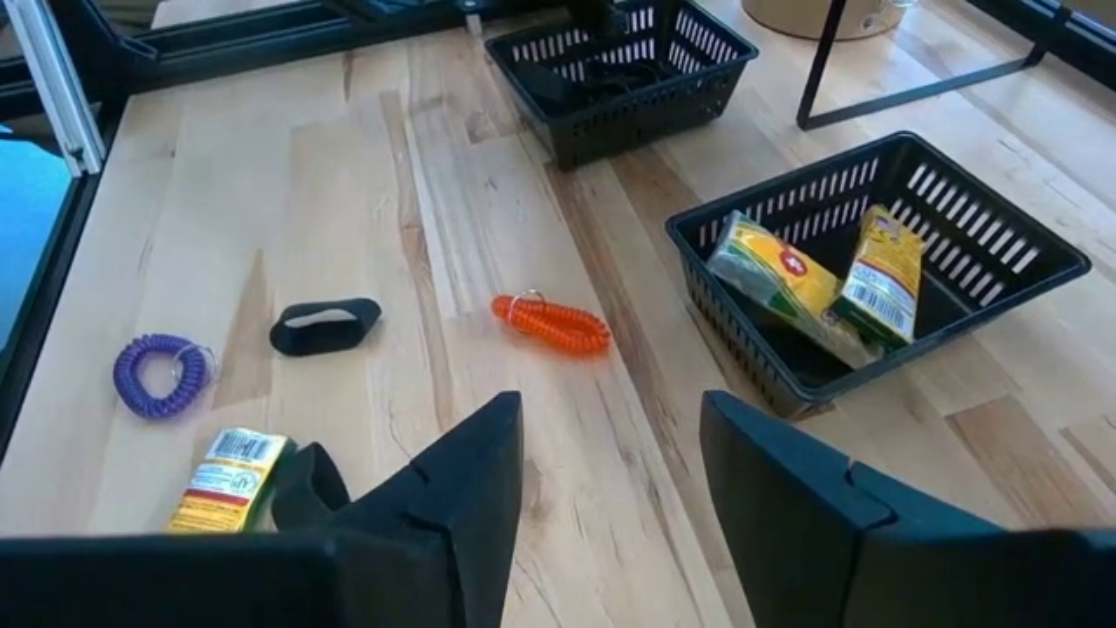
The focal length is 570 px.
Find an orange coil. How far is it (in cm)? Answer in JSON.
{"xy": [550, 323], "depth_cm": 30.0}
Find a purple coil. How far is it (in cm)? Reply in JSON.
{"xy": [161, 370], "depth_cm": 30.9}
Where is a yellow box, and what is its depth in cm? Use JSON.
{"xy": [229, 475], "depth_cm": 25.3}
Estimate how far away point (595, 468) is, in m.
0.262
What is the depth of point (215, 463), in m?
0.257
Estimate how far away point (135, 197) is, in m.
0.403
